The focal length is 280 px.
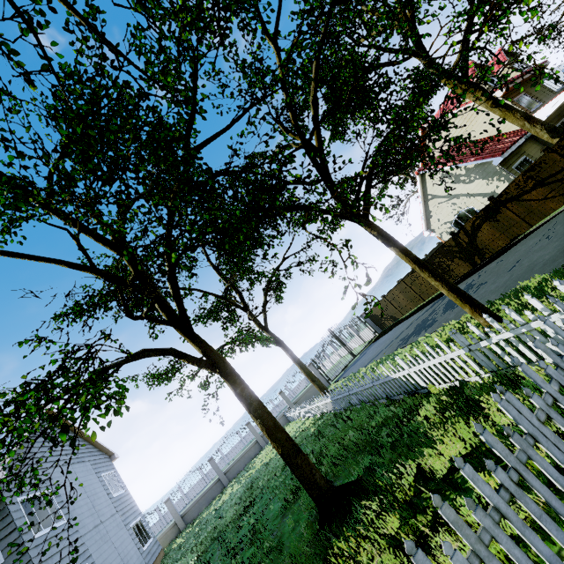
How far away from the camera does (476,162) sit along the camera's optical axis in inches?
646

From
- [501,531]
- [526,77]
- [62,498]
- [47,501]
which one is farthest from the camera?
[526,77]

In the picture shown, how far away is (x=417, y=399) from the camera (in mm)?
6996

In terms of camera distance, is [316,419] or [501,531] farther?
[316,419]

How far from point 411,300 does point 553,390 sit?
20.5 m

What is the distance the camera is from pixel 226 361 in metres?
6.53

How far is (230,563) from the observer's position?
7.29 meters

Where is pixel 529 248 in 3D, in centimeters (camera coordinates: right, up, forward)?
(956, 128, 1091)

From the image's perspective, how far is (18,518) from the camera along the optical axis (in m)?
8.85

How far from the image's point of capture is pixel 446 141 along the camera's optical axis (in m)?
5.63

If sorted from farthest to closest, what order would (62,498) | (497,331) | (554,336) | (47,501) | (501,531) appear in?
(62,498) > (497,331) > (47,501) > (554,336) > (501,531)

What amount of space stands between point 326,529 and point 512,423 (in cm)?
354

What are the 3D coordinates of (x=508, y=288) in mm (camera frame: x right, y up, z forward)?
(7295, -213, 9102)

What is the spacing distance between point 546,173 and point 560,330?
13.2 metres

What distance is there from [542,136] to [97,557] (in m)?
25.6

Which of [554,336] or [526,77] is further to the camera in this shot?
[526,77]

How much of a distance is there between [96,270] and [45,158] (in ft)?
9.78

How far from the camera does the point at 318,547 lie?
16.0 feet

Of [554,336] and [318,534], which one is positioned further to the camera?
[318,534]

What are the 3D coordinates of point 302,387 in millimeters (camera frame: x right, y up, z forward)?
(3608, -18345, 49125)

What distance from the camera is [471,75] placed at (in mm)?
8836

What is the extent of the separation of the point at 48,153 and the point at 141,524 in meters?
19.7

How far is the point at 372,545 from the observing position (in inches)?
145
